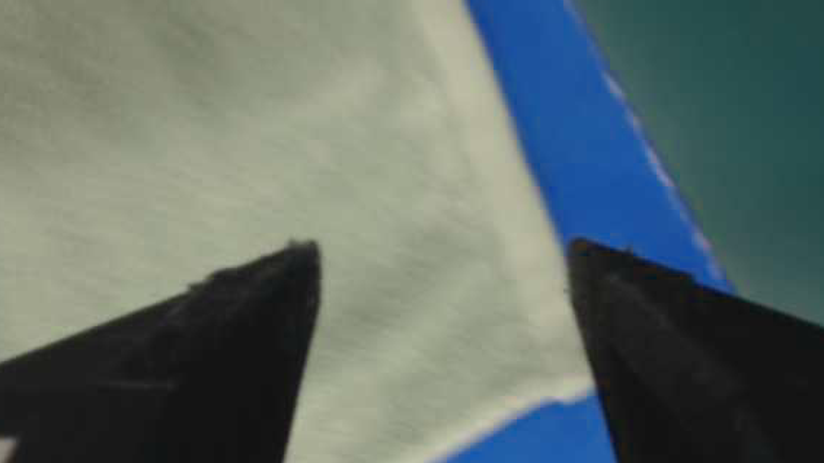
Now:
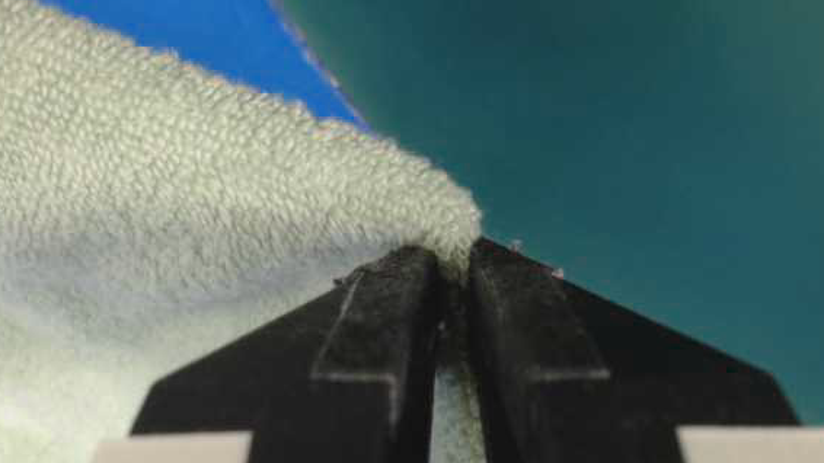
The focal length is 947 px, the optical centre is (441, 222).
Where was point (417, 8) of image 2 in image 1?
out of view
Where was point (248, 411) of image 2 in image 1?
on the gripper
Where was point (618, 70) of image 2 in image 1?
out of view
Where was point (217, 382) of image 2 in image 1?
on the gripper
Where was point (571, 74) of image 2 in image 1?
out of view
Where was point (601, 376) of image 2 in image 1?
on the gripper
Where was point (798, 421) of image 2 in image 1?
on the gripper
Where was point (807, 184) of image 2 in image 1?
out of view
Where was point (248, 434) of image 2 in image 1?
on the gripper
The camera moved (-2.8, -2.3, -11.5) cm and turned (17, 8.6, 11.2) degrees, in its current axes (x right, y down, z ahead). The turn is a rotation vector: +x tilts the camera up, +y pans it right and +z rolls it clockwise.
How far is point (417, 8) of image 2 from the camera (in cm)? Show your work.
Match in image 1: out of view, so can't triangulate
Depth ≈ 36.3 cm
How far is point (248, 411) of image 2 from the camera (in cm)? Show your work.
Match in image 1: it moves with the camera, so can't triangulate
Depth ≈ 8.7 cm
